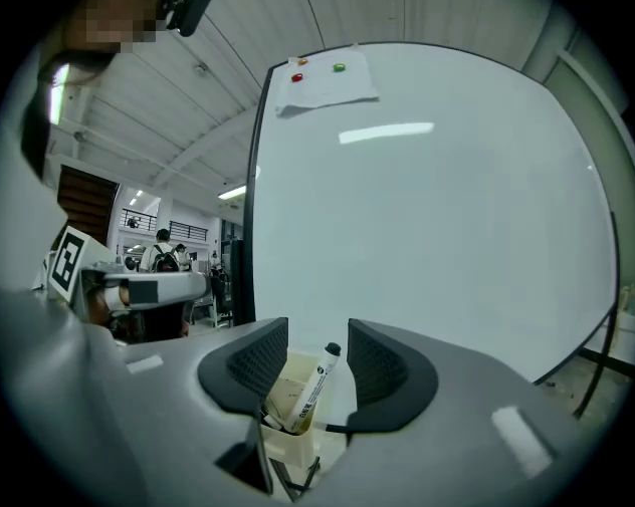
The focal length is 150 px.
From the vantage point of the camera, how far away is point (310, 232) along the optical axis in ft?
0.631

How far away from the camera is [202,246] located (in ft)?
14.713

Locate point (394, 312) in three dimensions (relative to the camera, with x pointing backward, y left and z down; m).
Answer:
(-0.157, -0.088, 0.069)

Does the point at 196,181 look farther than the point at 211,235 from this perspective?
No

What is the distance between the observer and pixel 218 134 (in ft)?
4.261

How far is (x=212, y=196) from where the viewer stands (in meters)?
2.799

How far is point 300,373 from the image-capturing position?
151 millimetres

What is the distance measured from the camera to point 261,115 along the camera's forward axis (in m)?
0.237

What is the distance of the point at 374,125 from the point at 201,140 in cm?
231.5

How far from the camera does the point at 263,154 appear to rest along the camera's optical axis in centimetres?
22.4

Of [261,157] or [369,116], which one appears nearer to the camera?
[369,116]

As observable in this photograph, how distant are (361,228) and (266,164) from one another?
18.4cm

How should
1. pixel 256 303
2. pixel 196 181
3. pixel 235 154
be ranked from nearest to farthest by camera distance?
pixel 256 303, pixel 235 154, pixel 196 181

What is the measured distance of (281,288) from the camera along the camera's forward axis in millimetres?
199

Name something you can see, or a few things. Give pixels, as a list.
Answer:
- marker (315, 390)

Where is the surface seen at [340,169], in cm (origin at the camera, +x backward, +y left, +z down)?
(-18.6, -3.0, -11.3)

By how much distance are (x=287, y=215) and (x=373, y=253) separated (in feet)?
0.402

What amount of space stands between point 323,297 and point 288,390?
11.5cm
